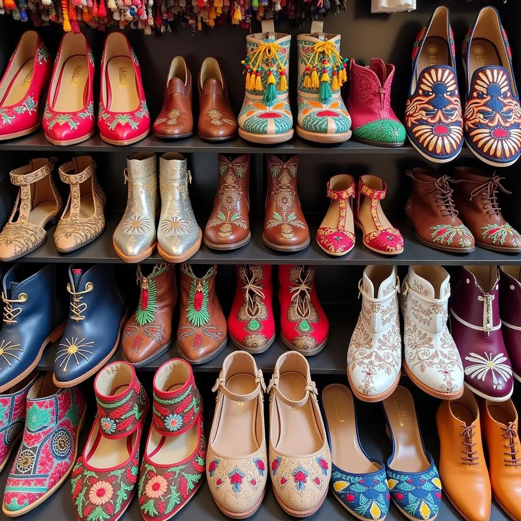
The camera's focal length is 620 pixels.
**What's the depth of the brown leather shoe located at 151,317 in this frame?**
0.969 metres.

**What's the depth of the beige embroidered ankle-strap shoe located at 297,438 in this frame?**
0.936 metres.

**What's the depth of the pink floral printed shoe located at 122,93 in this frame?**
0.946 metres.

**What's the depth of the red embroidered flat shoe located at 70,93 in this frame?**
0.942 metres.

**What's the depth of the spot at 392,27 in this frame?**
0.919 metres.

